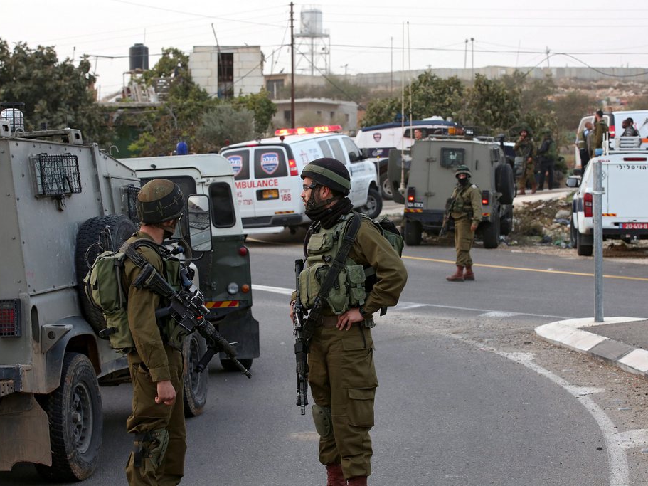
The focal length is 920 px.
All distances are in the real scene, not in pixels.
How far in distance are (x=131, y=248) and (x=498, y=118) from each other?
3423 centimetres

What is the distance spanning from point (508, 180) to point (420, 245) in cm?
248

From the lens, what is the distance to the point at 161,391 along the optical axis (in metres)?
4.82

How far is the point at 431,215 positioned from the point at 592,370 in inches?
442

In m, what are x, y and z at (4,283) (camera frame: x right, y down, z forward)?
(-1.92, 0.24, 5.56)

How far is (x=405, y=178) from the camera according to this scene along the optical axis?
22859 mm

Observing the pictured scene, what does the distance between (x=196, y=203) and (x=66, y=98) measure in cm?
2135

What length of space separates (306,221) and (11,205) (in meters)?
14.5

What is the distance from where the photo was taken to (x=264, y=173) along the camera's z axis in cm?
1940

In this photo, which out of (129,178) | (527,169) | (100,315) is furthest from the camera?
(527,169)

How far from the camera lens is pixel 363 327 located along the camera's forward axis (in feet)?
16.6

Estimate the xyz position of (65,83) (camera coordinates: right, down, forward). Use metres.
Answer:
(-7.68, -4.74, 27.50)

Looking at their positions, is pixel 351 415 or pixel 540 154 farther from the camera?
pixel 540 154

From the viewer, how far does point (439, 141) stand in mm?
20090

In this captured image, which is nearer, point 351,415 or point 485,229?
point 351,415

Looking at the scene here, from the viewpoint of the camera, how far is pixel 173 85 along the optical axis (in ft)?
168

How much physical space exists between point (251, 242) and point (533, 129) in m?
20.6

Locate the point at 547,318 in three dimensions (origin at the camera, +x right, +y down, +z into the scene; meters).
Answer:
(2.88, 0.97, 11.89)

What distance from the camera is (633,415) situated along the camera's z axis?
7238 millimetres

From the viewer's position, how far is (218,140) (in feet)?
115

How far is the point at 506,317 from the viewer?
39.4 ft

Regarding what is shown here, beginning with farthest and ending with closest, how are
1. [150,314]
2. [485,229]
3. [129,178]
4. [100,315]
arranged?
[485,229], [129,178], [100,315], [150,314]

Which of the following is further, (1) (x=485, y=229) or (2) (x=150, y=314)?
(1) (x=485, y=229)
